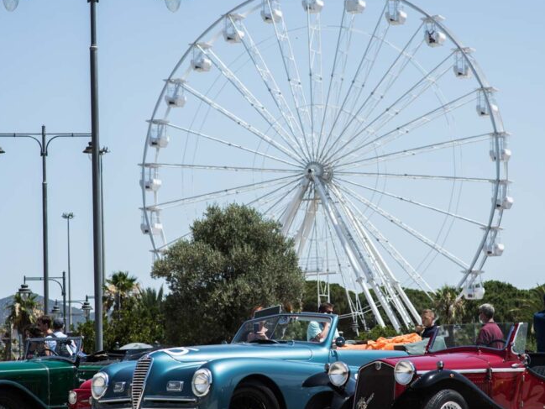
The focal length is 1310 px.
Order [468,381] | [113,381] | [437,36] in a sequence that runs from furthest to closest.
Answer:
1. [437,36]
2. [113,381]
3. [468,381]

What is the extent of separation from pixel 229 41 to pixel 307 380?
96.6ft

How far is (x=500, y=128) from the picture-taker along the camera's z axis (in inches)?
1552

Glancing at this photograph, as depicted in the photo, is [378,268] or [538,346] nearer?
[538,346]

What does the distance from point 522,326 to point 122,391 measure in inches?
168

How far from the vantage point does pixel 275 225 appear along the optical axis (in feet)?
161

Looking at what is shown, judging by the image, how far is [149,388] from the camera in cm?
1360

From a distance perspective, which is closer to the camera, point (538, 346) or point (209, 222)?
point (538, 346)

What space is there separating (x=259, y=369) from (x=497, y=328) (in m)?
2.52

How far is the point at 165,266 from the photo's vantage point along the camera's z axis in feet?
159

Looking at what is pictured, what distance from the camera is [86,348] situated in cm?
5764

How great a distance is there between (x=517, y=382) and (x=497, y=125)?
2760cm

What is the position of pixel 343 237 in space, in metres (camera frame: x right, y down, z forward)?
(2.17, 1.00, 39.80)

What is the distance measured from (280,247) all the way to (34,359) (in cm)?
3001

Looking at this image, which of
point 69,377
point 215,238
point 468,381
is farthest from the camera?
point 215,238

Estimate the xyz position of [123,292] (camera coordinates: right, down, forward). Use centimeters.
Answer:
(-881, 520, 7729)

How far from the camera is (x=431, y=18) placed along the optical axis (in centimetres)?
3955

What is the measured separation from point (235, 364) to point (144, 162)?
29599mm

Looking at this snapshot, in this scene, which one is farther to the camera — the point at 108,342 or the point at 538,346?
the point at 108,342

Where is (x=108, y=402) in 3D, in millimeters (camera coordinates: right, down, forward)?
(-1755, 2125, 14047)

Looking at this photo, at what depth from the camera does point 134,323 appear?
54941 mm

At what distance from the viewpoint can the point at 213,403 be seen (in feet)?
43.1

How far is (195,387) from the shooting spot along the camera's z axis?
13191 mm
